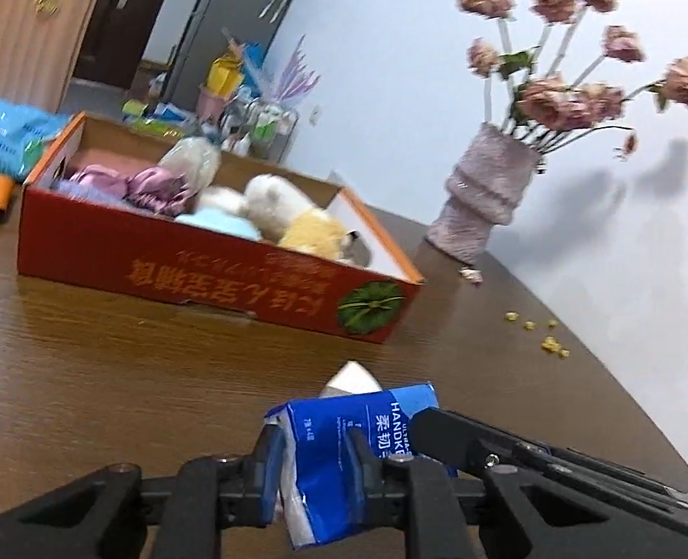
Query: The point at (569, 432) — depth?
Result: 46.3 centimetres
Query: Let me know the depth of the blue tissue pack. (Use "skip" if it's out of view.)
Result: 14.3 centimetres
